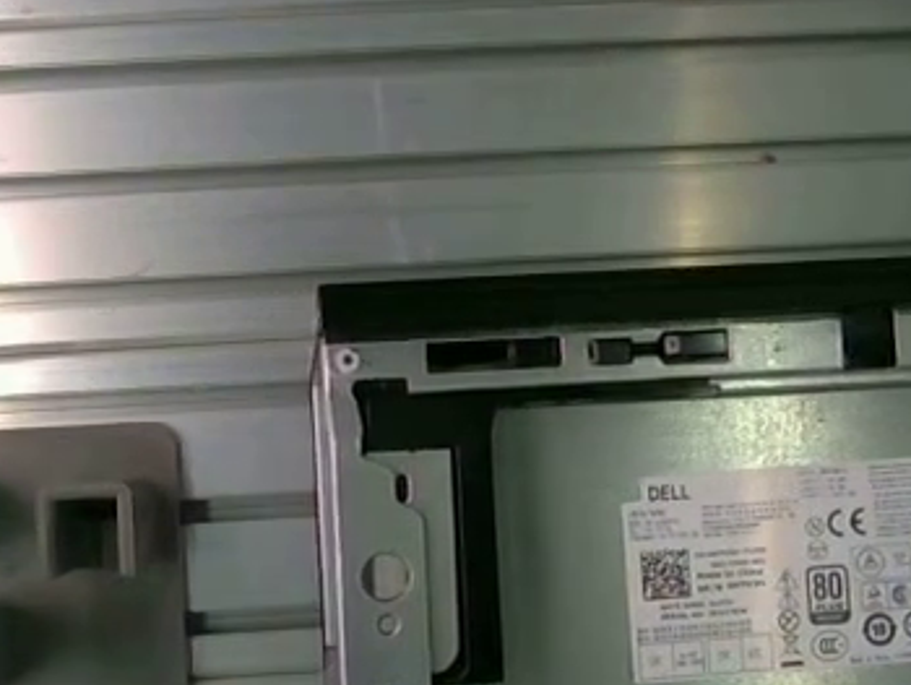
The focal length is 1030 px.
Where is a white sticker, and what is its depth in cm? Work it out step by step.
Pixel: (784, 569)
Edge pixels: (801, 467), (817, 667)
Apparent size = sqrt((817 - 801)^2 + (667 - 467)^2) = 201 px
Actual size: about 4.2 cm
Depth = focal length * actual size / apparent size = 1030 * 4.2 / 201 = 21.5 cm
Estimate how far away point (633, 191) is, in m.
0.375
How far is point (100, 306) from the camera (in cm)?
36.9
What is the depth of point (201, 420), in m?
0.368
